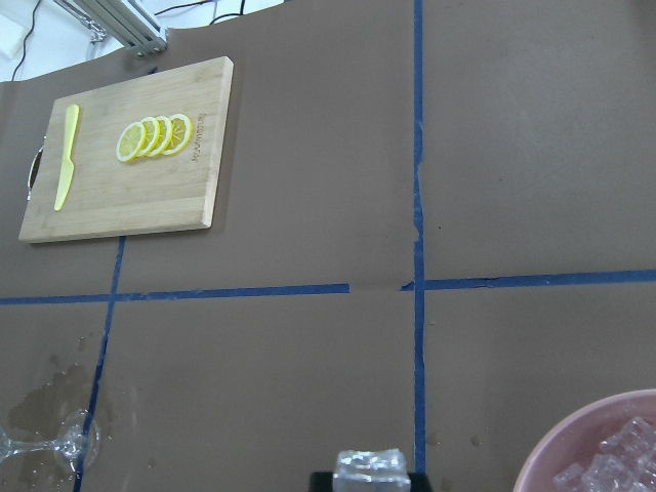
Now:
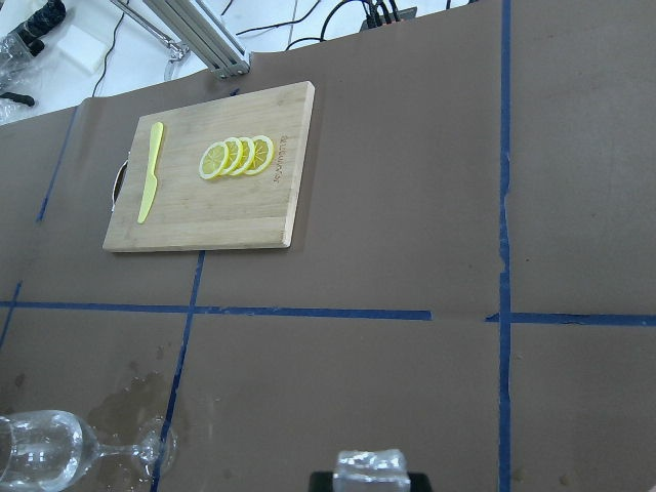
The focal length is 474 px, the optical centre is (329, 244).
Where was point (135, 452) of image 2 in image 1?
[56, 448]
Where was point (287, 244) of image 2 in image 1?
[207, 224]
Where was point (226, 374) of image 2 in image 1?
[148, 361]
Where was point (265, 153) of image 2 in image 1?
[183, 131]
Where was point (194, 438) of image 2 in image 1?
[117, 429]
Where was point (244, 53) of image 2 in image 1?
[160, 30]
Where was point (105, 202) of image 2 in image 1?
[20, 191]
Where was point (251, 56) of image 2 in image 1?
[168, 33]
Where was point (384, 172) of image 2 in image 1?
[303, 147]
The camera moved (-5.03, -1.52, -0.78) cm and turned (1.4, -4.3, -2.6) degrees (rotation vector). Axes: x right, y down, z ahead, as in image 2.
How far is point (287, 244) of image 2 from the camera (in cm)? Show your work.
In image 1: (207, 224)
Lens distortion: small
Corrected for the turn = (207, 224) rotated by (-1.4, 4.3, 2.6) degrees = (245, 231)
Shift in x = 245 − 287 = -42 px
Pixels from centre = 245 − 329 = -84 px
Depth = (focal length × move right − pixels from centre × move ahead) ÷ shift = (474 × (-5.03) − (-84) × (-0.78)) ÷ (-42) = (-2384.22 − 65.52) ÷ (-42) = -2449.74 ÷ (-42) = 58.3 cm
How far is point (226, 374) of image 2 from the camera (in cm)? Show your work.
In image 1: (148, 361)
Lens distortion: small
Corrected for the turn = (148, 361) rotated by (-1.4, 4.3, 2.6) degrees = (182, 363)
Shift in x = 182 − 226 = -44 px
Pixels from centre = 182 − 329 = -147 px
Depth = (focal length × move right − pixels from centre × move ahead) ÷ shift = (474 × (-5.03) − (-147) × (-0.78)) ÷ (-44) = (-2384.22 − 114.66) ÷ (-44) = -2498.88 ÷ (-44) = 56.8 cm
